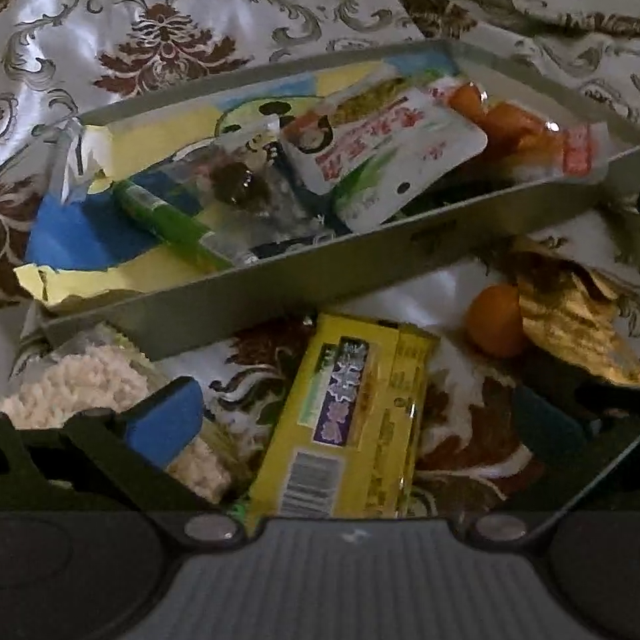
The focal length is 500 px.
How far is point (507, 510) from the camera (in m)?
0.063
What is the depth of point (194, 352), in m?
0.199
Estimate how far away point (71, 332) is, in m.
0.163
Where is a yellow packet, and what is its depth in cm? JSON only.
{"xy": [342, 453], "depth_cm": 15.7}
